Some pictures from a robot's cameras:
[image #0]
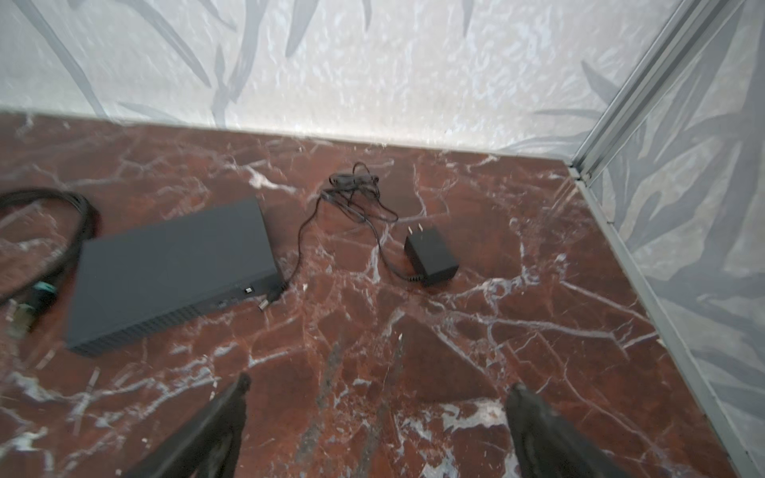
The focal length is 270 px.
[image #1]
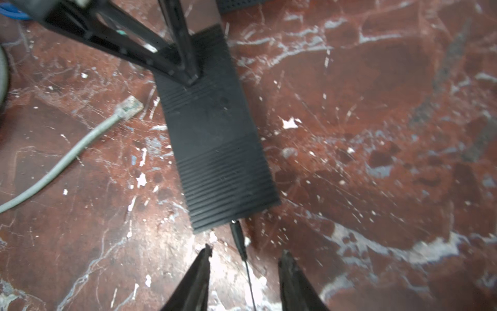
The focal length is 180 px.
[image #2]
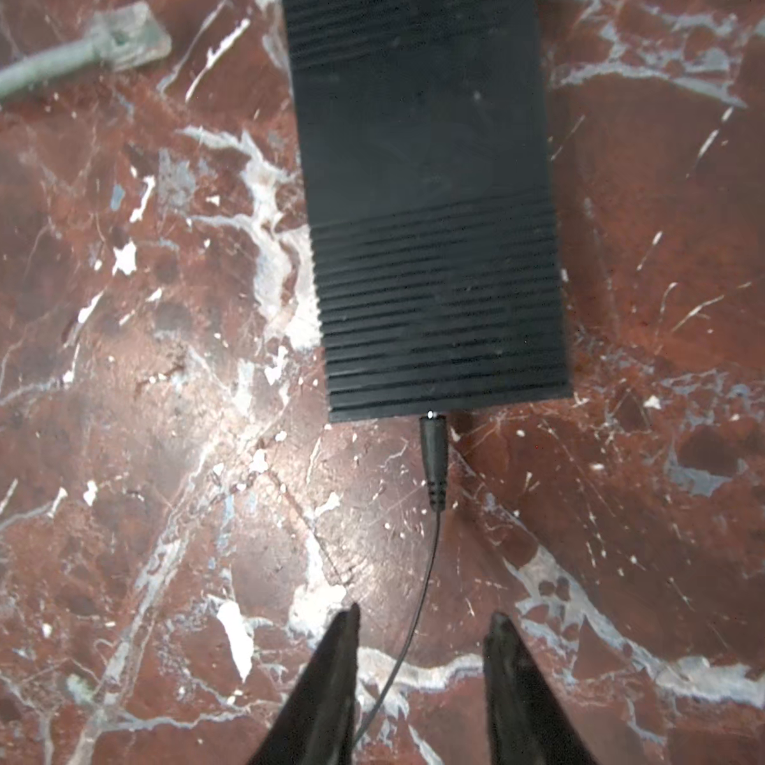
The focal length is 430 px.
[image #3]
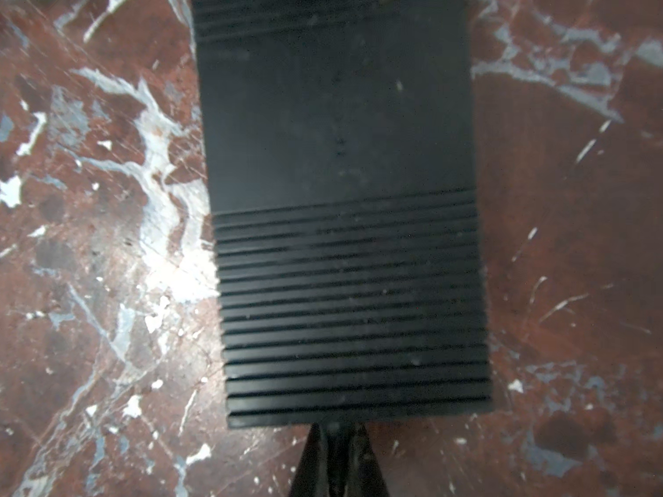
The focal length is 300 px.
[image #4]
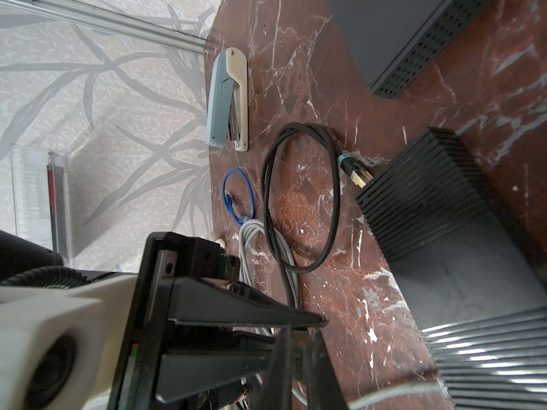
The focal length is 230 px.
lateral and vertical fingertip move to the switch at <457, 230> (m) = right by 0.082 / up by 0.025
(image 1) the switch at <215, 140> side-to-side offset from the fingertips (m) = left by 0.018
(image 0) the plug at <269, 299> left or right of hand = left
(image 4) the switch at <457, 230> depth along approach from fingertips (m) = 0.036
